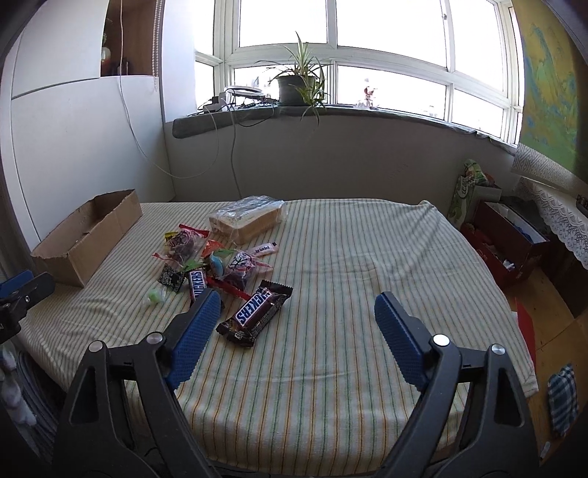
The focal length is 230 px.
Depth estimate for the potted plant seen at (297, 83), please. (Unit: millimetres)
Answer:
641
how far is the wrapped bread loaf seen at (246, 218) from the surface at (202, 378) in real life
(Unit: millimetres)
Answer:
232
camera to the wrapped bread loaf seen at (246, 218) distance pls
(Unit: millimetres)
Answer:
333
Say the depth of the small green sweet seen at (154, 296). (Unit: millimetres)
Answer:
224
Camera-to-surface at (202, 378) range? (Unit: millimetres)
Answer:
155
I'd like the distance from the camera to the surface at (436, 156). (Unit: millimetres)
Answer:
707
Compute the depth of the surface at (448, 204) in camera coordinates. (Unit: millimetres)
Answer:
805
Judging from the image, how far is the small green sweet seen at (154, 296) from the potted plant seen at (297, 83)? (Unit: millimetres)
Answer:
730
